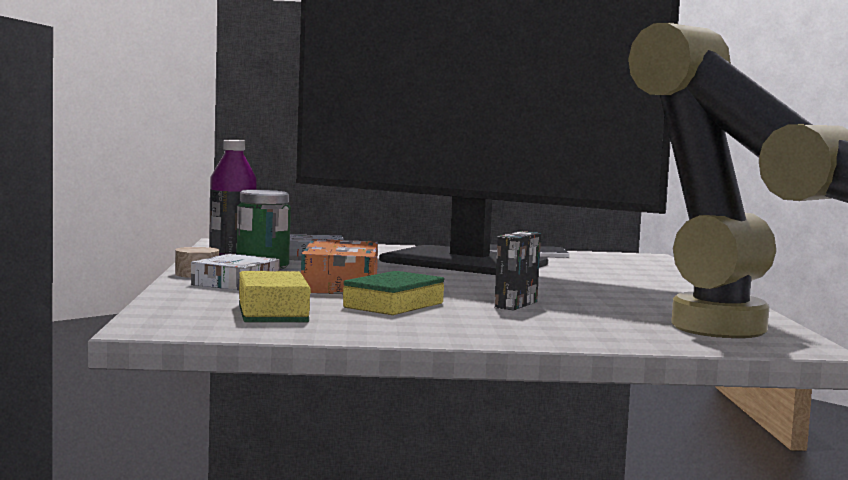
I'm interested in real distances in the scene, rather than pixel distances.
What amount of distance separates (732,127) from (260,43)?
3.569 ft

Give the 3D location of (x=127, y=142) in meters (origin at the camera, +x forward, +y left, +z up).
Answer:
(4.912, 1.239, 0.407)

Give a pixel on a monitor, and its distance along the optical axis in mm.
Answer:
[481,109], 1722 mm

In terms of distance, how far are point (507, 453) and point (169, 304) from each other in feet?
3.520

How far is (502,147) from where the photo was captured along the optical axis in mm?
1713

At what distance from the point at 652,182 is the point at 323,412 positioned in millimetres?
883

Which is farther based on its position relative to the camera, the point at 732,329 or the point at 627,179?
the point at 627,179

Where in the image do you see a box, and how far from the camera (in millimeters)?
(228, 270), 1443 millimeters

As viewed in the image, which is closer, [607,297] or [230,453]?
[607,297]

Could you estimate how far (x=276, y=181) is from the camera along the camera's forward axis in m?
2.159

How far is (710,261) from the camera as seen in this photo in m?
1.271

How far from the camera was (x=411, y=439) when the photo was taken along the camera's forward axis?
223.3cm

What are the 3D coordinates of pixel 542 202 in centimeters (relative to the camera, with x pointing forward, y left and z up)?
(169.3, -17.1, 5.4)

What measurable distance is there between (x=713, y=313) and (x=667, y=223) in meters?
3.147

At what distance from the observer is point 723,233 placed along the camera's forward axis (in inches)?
49.54

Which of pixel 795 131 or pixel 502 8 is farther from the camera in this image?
pixel 502 8

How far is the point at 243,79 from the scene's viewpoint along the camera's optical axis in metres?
2.133

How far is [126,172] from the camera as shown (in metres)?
4.925

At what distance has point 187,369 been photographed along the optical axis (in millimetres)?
1143
